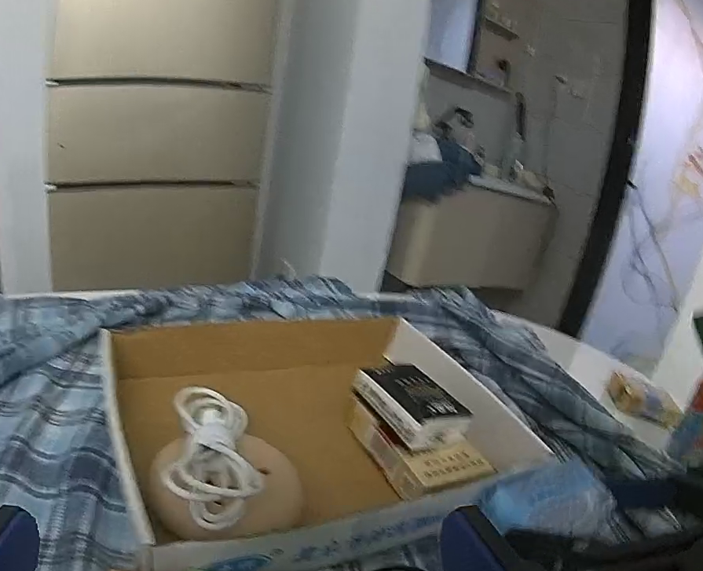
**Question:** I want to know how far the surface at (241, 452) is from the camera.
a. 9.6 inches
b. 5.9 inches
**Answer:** a. 9.6 inches

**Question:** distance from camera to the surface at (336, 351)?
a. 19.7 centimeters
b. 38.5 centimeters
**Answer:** b. 38.5 centimeters

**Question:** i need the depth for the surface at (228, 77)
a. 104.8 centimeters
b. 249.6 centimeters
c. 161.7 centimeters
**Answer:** a. 104.8 centimeters

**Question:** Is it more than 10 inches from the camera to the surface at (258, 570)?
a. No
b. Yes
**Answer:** a. No

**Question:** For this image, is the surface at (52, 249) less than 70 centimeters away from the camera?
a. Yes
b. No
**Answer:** b. No

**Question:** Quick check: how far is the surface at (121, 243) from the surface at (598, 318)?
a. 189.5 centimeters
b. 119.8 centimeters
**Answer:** a. 189.5 centimeters

